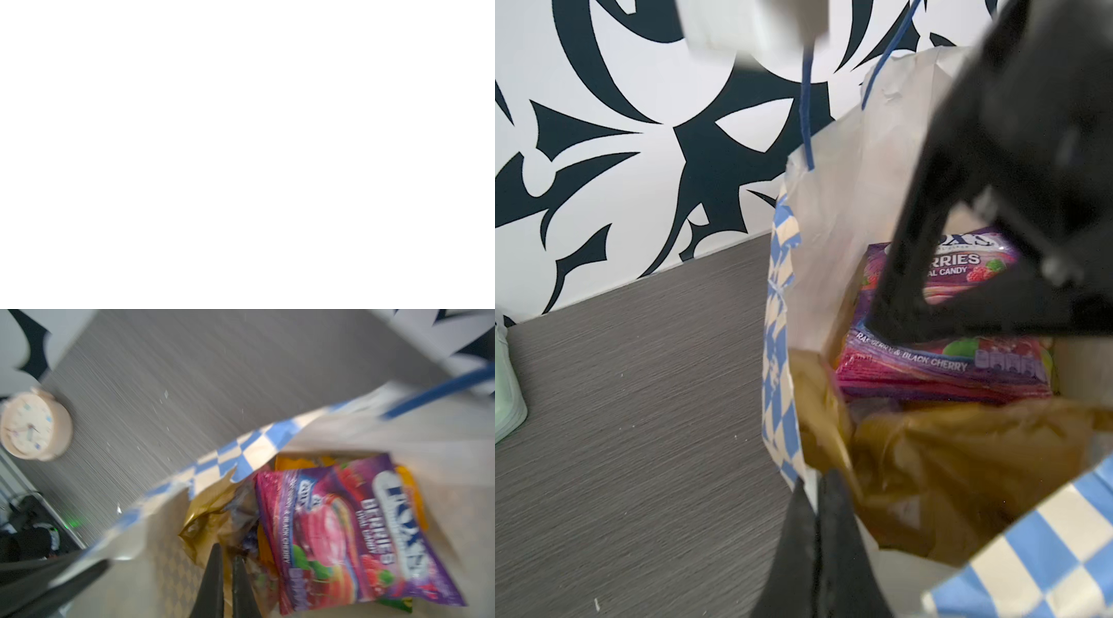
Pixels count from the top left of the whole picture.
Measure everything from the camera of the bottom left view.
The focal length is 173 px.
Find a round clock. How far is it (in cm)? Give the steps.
Position in the image: (32, 423)
Edges: (36, 388), (36, 460)
Apparent size = 460 - 388 = 72 px
Actual size ~ 13.8 cm
Depth = focal length * actual size / apparent size = 173 * 13.8 / 72 = 33.2 cm
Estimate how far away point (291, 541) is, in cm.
16.9
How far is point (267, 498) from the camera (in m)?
0.184
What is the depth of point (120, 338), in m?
0.372
